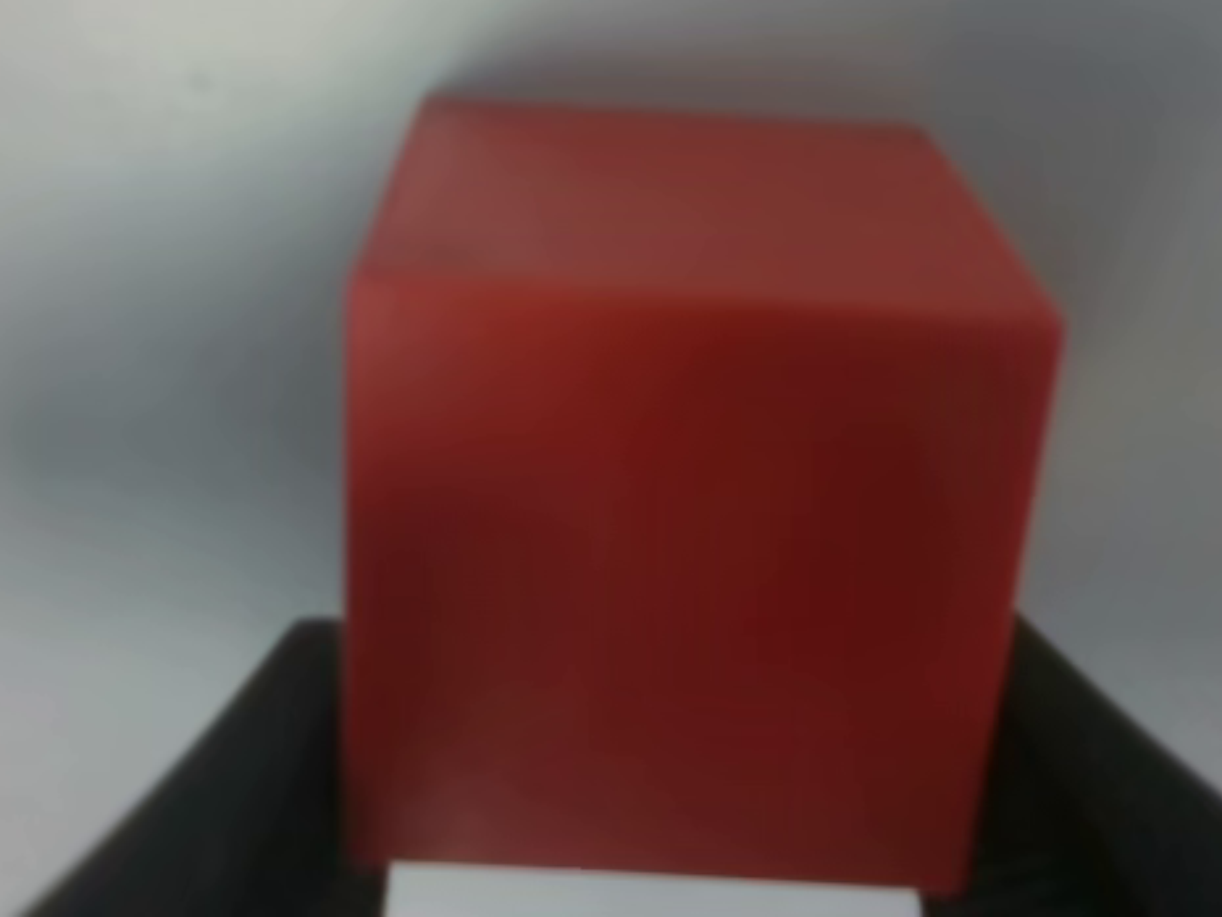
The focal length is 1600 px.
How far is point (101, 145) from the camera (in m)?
0.124
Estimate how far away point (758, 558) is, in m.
0.095
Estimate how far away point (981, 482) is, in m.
0.093
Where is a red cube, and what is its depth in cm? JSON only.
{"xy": [695, 469], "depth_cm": 9.3}
